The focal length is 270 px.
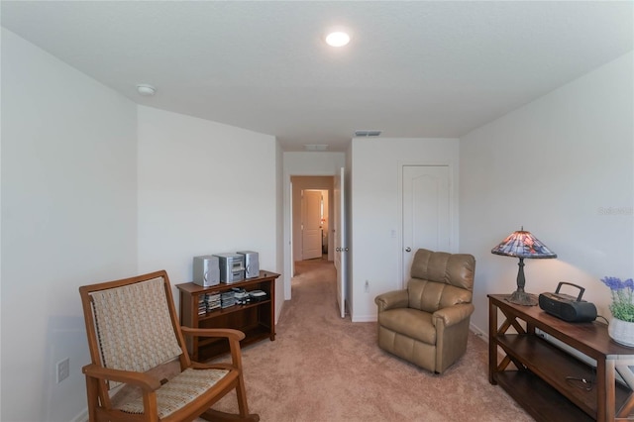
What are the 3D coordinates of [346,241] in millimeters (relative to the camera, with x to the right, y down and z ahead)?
(415, 429, 3883)

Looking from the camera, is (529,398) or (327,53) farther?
(529,398)

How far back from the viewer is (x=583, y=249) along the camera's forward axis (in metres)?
1.92

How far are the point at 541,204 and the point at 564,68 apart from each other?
1.03 meters

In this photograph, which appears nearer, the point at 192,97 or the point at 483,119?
the point at 192,97

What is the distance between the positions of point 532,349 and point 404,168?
7.39 feet

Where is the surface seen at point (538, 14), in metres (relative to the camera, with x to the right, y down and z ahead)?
(1.03, -0.92, 1.27)

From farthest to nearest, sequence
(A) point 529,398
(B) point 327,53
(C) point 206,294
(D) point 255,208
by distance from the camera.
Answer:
1. (D) point 255,208
2. (C) point 206,294
3. (A) point 529,398
4. (B) point 327,53

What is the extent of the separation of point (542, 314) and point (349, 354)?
1.63 meters

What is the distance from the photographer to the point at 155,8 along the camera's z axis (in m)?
1.24

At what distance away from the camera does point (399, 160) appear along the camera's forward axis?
11.7ft

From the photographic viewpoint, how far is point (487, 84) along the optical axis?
201cm

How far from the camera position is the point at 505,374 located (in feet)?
7.16

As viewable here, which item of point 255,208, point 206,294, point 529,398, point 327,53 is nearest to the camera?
point 327,53

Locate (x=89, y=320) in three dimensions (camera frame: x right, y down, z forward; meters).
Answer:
(-1.28, 0.62, 1.54)

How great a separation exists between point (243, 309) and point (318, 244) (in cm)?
526

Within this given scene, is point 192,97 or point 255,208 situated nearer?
point 192,97

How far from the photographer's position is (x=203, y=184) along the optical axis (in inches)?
113

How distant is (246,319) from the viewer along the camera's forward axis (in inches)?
124

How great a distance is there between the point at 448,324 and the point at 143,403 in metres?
2.16

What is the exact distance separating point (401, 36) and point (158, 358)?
244 centimetres

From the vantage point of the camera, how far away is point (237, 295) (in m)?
2.86

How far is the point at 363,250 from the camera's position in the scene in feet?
11.6
